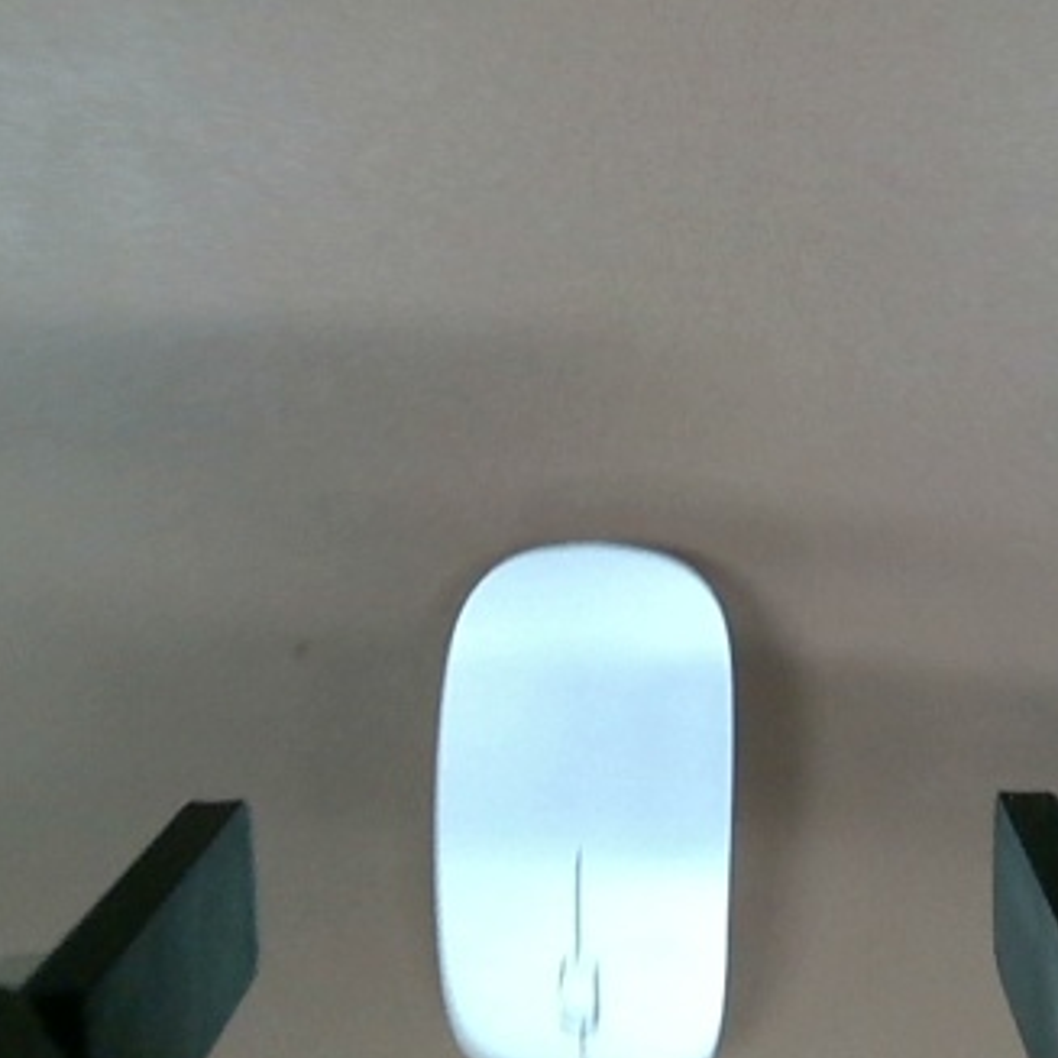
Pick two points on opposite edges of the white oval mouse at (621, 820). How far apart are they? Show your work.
True span ~ 5.7 cm
Edge pixels: (438, 815), (729, 824)
Span in pixels = sqrt((729 - 438)**2 + (824 - 815)**2) = 291 px
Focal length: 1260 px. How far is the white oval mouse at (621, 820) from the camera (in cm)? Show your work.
Depth = focal length * true span / span in pixels = 1260 * 5.7 / 291 = 24.7 cm
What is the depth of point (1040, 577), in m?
0.25
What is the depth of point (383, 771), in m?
0.26
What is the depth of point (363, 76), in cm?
25.2
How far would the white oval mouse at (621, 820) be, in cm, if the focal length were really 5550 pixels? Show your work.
Depth = focal length * true span / span in pixels = 5550 * 5.7 / 291 = 108.7 cm
